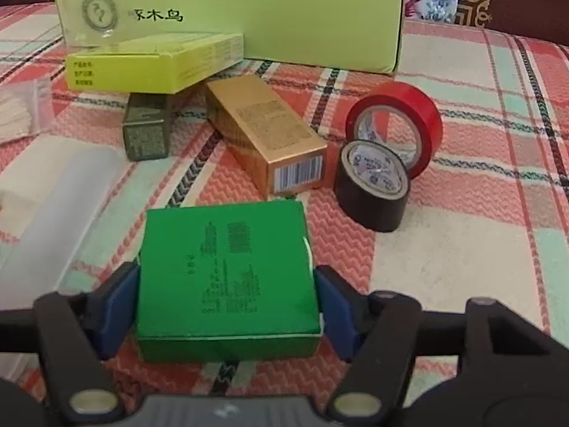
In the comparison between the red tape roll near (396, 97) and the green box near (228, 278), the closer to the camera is the green box.
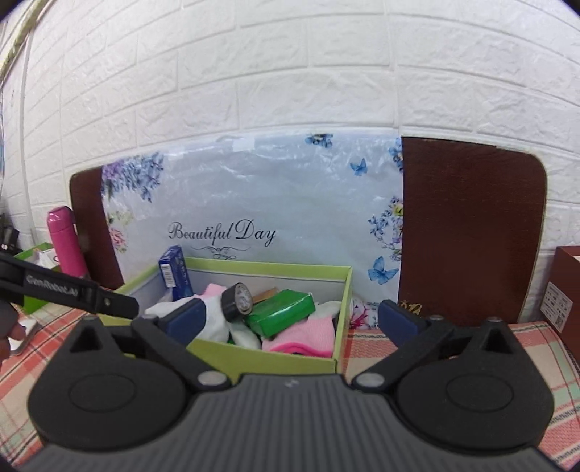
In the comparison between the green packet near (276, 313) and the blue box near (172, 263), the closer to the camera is the green packet.
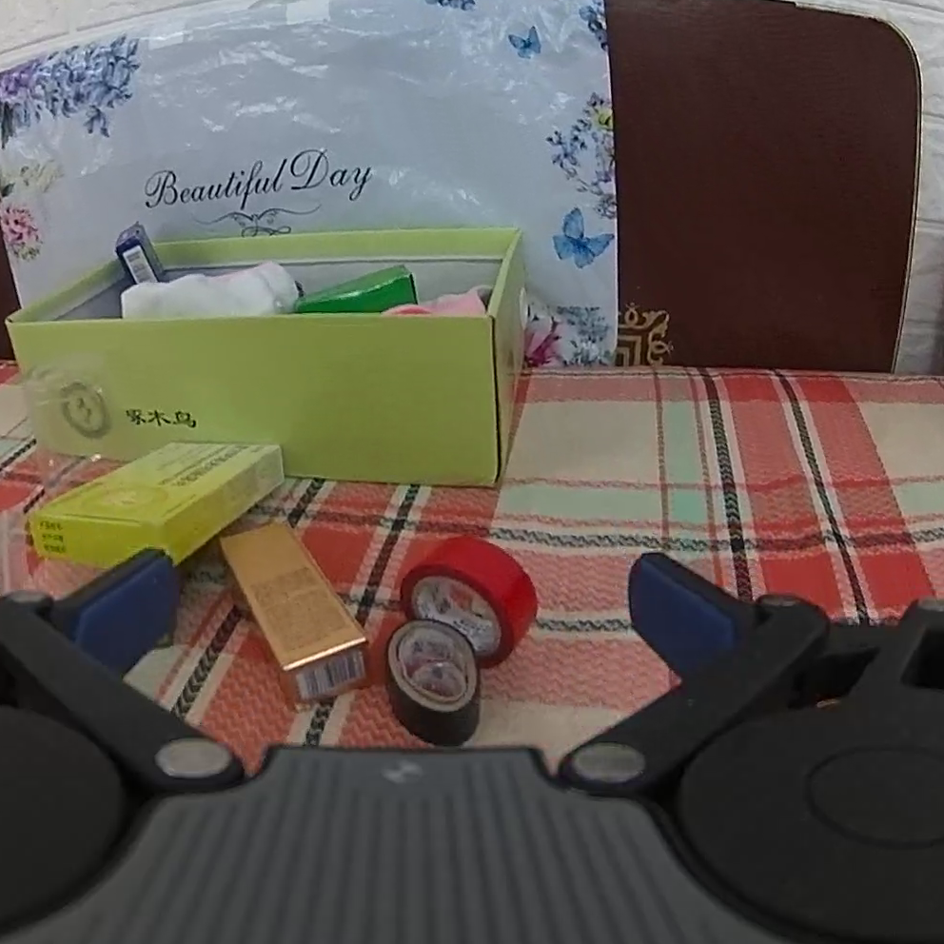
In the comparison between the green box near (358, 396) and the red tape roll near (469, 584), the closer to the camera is the red tape roll.
